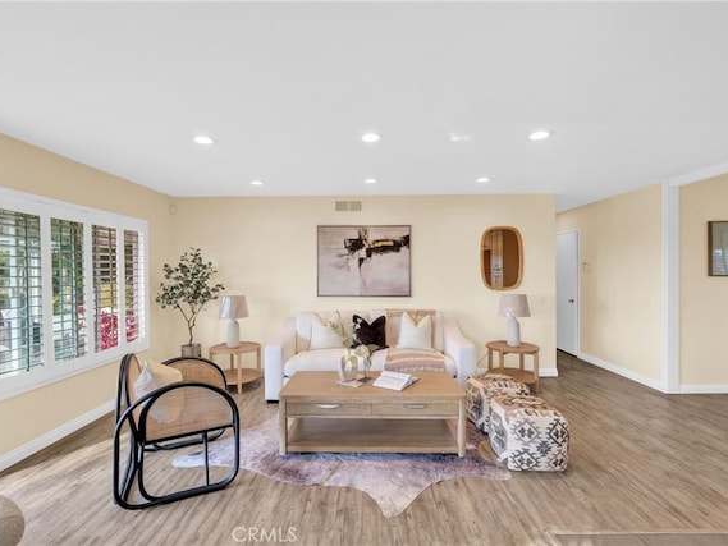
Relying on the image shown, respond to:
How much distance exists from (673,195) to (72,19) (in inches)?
208

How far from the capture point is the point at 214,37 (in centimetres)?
154

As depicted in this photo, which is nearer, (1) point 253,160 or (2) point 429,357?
(1) point 253,160

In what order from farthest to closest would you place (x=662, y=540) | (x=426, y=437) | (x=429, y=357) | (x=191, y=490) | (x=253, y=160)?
(x=429, y=357)
(x=253, y=160)
(x=426, y=437)
(x=191, y=490)
(x=662, y=540)

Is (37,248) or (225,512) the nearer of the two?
(225,512)

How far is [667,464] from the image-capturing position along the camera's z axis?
8.64 ft

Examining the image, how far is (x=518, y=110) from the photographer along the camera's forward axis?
2261 millimetres

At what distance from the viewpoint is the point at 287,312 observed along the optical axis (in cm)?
485

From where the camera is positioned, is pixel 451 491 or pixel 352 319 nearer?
pixel 451 491

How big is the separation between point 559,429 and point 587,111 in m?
2.07

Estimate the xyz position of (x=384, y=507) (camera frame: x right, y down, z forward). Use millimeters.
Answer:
(121, 1382, 2177)

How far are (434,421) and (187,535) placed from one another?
1.92 m

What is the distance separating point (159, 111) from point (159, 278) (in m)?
2.85

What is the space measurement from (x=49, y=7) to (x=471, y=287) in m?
4.45

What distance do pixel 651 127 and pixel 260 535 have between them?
3531 mm

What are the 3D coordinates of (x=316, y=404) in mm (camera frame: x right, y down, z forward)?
(-352, 978, 2733)

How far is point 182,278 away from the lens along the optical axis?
4.39m

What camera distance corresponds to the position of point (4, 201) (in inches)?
103

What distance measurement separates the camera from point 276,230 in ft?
15.9

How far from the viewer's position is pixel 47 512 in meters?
2.14

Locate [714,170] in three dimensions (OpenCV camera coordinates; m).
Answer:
(3.38, -0.99, 3.57)

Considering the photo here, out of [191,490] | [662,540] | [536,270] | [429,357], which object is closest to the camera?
[662,540]

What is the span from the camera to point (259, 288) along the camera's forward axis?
4864mm
